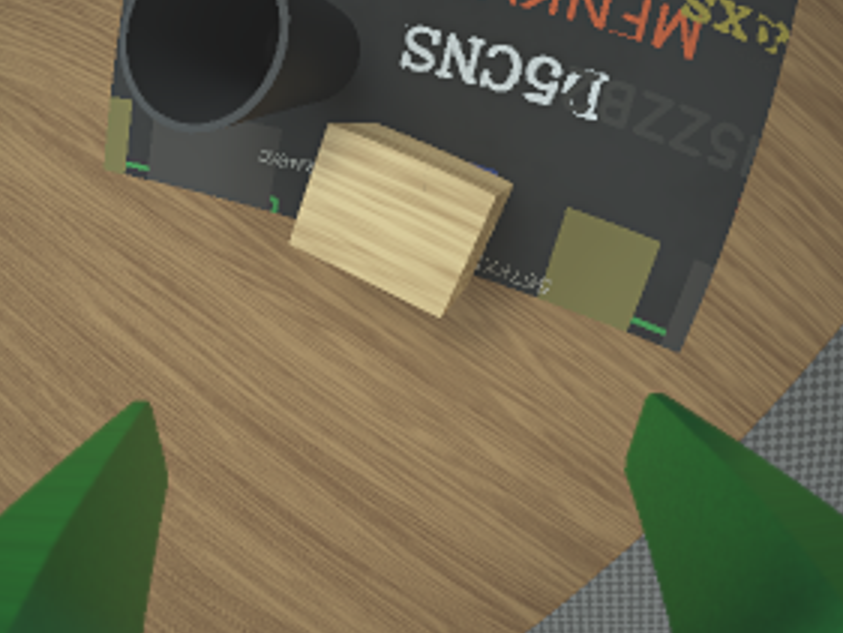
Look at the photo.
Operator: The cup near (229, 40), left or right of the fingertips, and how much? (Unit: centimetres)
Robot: 5.7 cm to the left.
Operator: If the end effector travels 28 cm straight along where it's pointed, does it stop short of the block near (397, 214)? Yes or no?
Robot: No
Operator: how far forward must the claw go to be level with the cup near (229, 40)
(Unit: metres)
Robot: 0.193 m ahead.
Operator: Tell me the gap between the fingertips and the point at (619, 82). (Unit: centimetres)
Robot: Close to 19.2 cm.
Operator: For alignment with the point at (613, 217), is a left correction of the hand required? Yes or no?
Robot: No
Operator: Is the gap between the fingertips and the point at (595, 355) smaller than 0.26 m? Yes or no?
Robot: Yes
